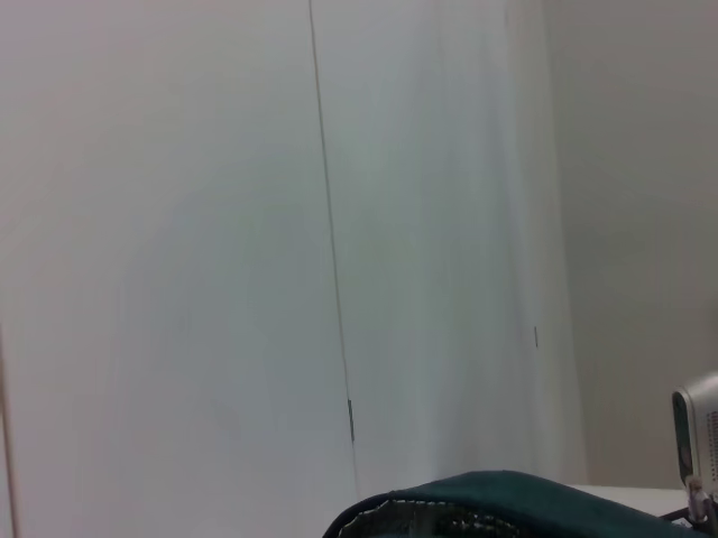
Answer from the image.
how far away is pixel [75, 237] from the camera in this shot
42.1 cm.

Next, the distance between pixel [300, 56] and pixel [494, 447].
66.2 cm.

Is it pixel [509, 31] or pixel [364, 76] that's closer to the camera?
Pixel [364, 76].

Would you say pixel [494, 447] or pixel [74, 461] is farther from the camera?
Pixel [494, 447].

